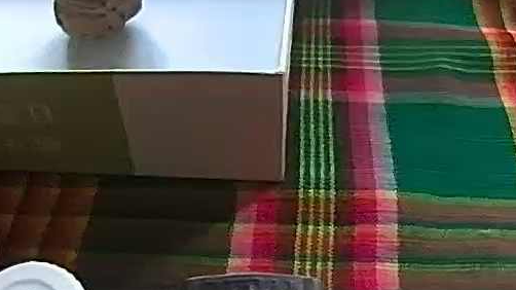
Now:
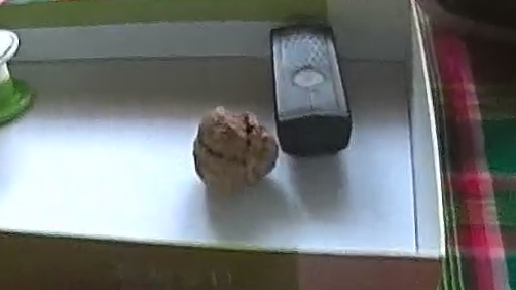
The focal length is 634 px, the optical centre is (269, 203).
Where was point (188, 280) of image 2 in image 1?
[9, 118]
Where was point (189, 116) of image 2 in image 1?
out of view
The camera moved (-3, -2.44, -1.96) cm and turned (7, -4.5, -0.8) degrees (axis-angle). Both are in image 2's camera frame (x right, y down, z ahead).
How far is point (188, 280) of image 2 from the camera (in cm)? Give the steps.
Match in image 1: (9, 118)
Lens distortion: too large to triangulate
Depth by eye ≈ 17.1 cm
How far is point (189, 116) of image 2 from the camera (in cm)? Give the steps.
Match in image 1: out of view, so can't triangulate
Depth by eye ≈ 25.8 cm
